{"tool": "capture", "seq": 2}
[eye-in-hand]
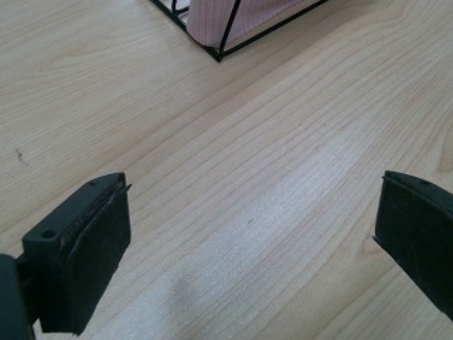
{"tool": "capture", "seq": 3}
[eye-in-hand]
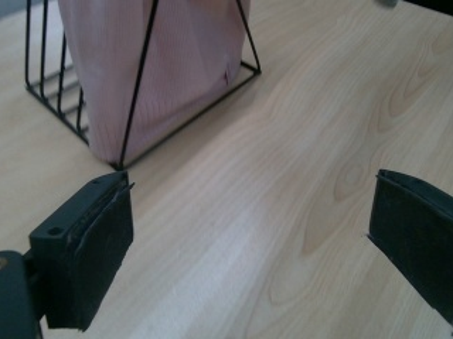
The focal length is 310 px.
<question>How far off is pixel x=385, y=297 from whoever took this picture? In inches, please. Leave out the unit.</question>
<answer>8.0</answer>
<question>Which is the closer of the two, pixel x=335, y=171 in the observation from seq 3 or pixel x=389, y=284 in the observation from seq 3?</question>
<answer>pixel x=389, y=284 in the observation from seq 3</answer>
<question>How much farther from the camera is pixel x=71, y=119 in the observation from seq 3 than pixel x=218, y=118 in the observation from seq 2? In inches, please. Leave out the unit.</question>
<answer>3.5</answer>
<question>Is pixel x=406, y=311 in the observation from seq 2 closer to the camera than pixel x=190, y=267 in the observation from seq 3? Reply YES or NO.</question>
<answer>YES</answer>
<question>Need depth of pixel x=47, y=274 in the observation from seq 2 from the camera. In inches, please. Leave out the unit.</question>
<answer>2.5</answer>
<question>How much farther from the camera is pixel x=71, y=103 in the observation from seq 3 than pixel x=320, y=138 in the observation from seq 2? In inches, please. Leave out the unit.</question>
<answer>4.4</answer>
